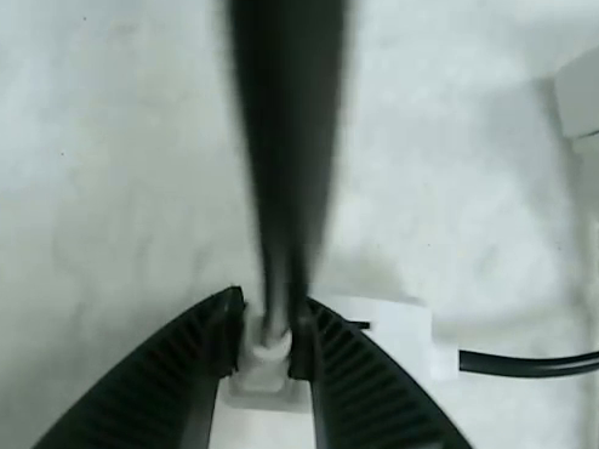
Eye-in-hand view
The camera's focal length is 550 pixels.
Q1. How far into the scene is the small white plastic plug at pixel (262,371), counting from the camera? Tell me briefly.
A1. 0.129 meters.

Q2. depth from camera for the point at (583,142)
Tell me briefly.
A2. Looks like 0.151 meters.

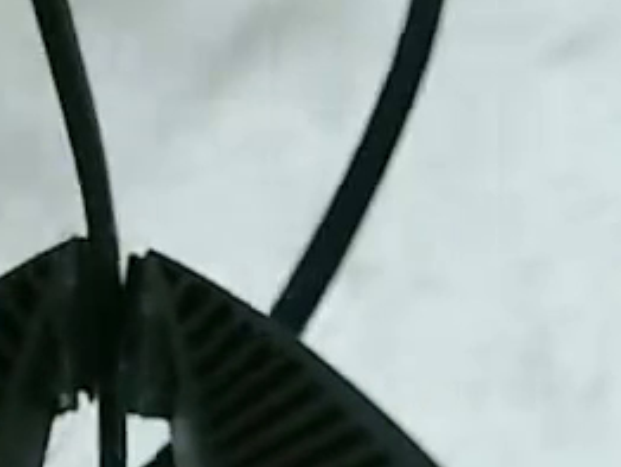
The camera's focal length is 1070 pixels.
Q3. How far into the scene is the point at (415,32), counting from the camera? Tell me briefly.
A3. 0.157 meters.

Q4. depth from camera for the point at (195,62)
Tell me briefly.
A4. Looks like 0.167 meters.

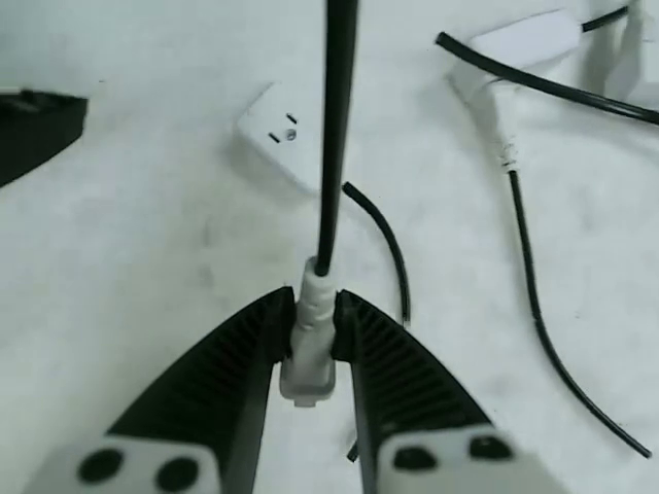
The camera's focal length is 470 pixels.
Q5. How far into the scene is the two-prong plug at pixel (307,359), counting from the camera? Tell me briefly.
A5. 0.130 meters.

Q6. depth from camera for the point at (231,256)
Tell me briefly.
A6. Looks like 0.228 meters.

